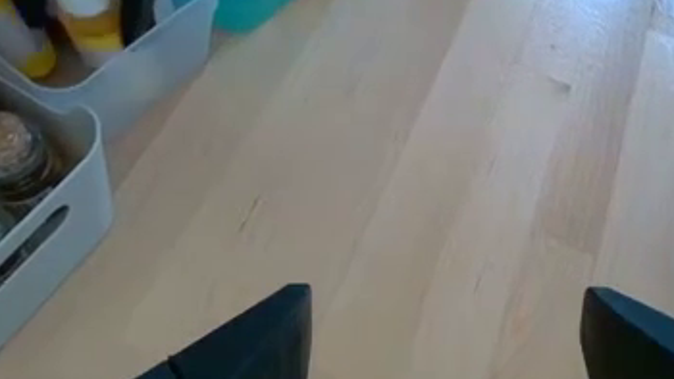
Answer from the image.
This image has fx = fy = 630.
Operator: how far ahead along the gripper direction is the cork-lidded jar at <6, 160>
Options: 12.7 cm | 8.8 cm | 18.4 cm | 26.6 cm
Robot: 18.4 cm
Operator: How far do the fingertips need to slide left or right to match up with the cork-lidded jar at <6, 160>?
Options: left 19.0 cm | right 19.0 cm
Robot: left 19.0 cm
